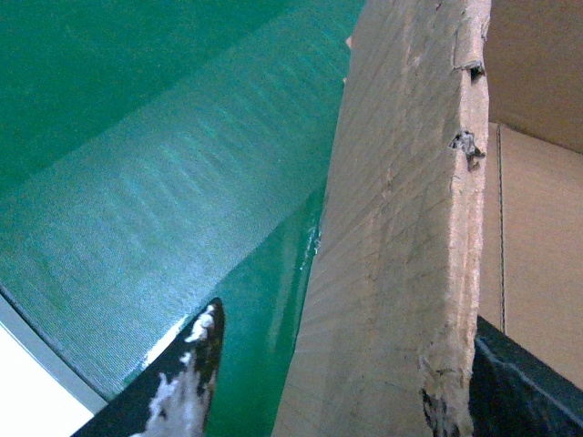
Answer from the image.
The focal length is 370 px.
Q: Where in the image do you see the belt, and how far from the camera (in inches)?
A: <138, 182>, 10.9 inches
